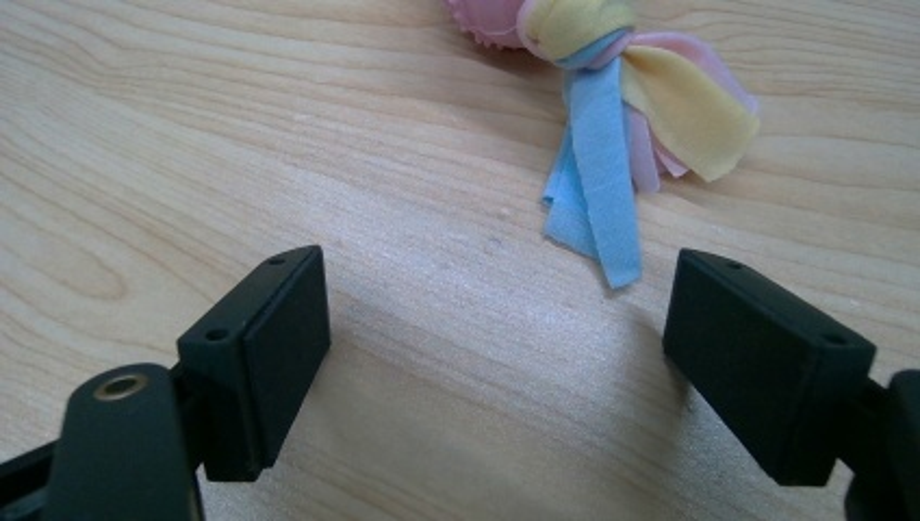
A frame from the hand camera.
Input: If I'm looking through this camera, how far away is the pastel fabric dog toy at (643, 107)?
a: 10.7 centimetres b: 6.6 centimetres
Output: a: 10.7 centimetres
